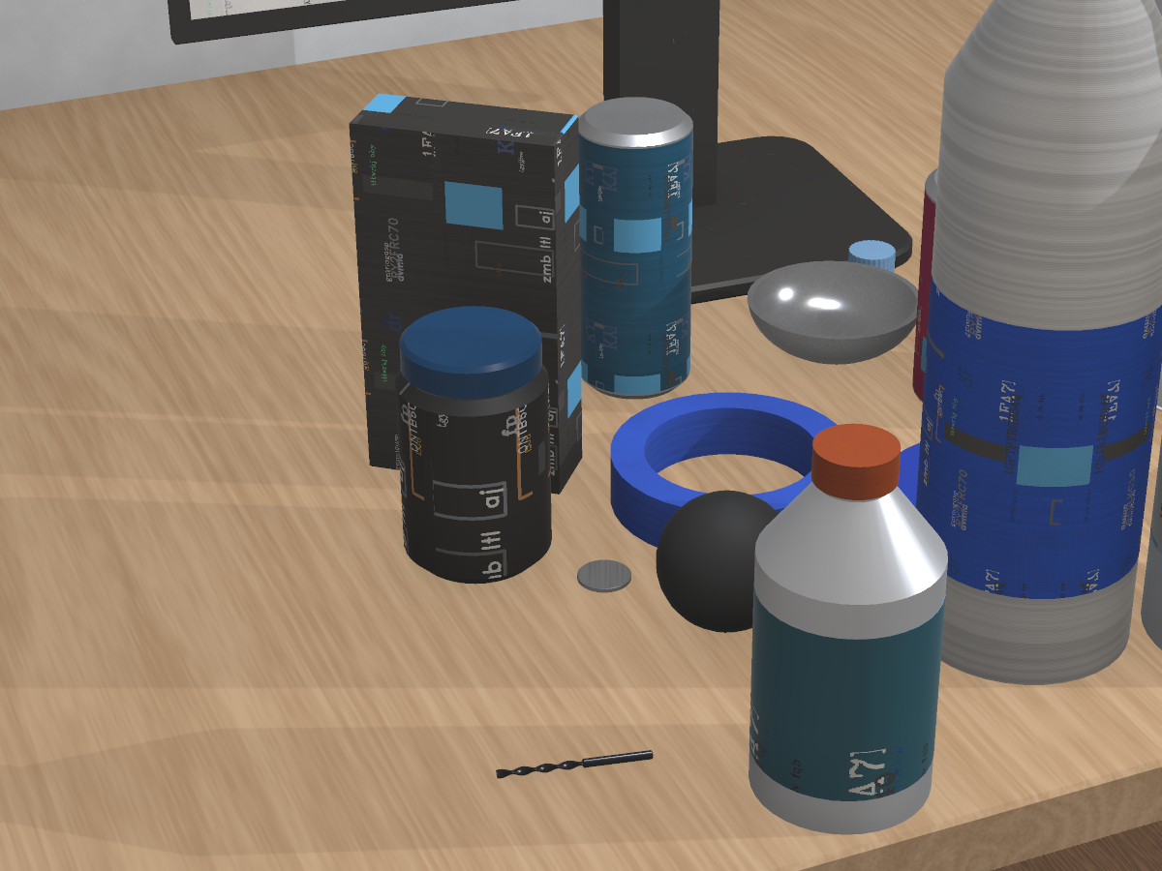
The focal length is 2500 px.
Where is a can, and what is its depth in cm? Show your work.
Position in the image: (635, 246)
Edges: (635, 97), (635, 399)
Size in pixels = 399 - 97 = 302 px
True size: about 14.0 cm
Depth = focal length * true size / size in pixels = 2500 * 14.0 / 302 = 115.9 cm
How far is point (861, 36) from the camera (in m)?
1.591
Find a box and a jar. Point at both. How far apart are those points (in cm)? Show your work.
Box: at (468, 242), depth: about 105.3 cm
Jar: at (473, 444), depth: about 100.0 cm
Difference across the image: about 8.5 cm
Depth difference = 105.3 - 100.0 = 5.3 cm
Total distance = sqrt(difference across the image^2 + depth difference^2) = sqrt(8.5^2 + 5.3^2) = 10.0 cm
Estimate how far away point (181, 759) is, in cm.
93.7
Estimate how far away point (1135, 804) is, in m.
0.934
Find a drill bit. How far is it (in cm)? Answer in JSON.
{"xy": [575, 764], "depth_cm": 92.8}
